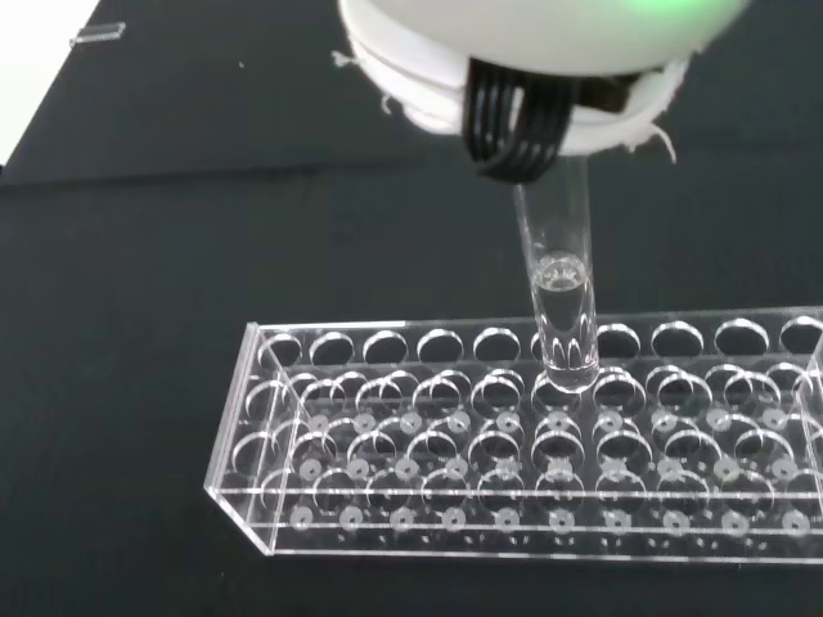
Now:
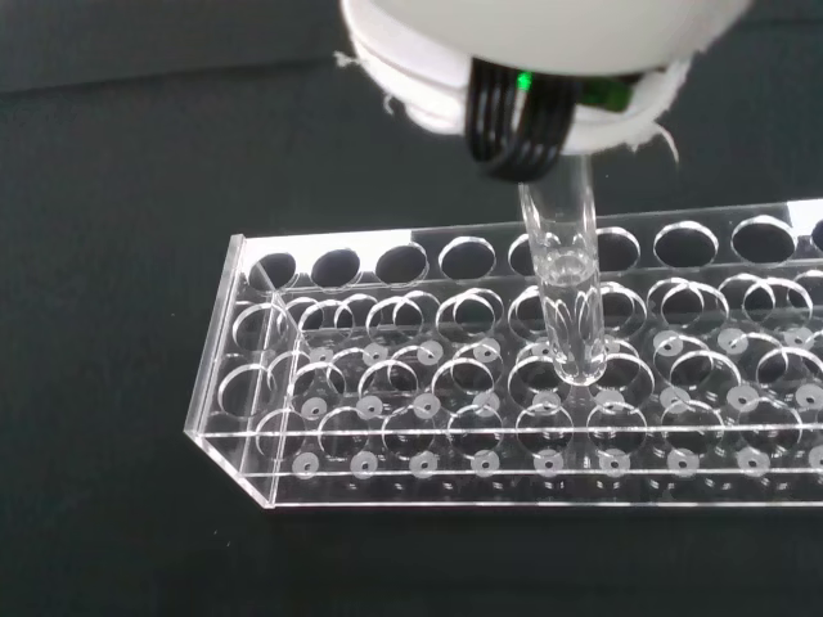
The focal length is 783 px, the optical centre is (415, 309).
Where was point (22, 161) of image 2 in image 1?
[63, 245]
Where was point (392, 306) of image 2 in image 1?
[380, 382]
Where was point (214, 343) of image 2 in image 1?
[230, 412]
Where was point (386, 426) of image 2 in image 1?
[370, 486]
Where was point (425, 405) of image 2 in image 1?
[404, 468]
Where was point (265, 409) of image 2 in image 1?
[269, 469]
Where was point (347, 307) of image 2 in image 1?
[339, 385]
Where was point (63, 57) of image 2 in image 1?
[102, 153]
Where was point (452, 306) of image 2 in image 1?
[430, 384]
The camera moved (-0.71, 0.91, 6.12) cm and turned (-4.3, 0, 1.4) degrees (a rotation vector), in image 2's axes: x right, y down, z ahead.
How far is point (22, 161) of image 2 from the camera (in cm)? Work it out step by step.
Same point in image 1: (63, 245)
Lens distortion: small
Corrected for the turn = (63, 245) rotated by (4.3, 0, -1.4) degrees = (58, 194)
Disparity in x = 58 − 22 = 36 px
Pixels from centre = 58 − 415 = -357 px
Depth = (focal length × move right − pixels from centre × move ahead) / disparity = (783 × (-0.71) − (-357) × 6.12) / 36 = (-555.93 − (-2184.84)) / 36 = 1628.91 / 36 = 45.2 cm
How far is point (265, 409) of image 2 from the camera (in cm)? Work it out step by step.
Same point in image 1: (269, 469)
Lens distortion: small
Corrected for the turn = (269, 469) rotated by (4.3, 0, -1.4) degrees = (274, 412)
Disparity in x = 274 − 265 = 9 px, too small to triangulate
Depth by eye ≈ 29.8 cm
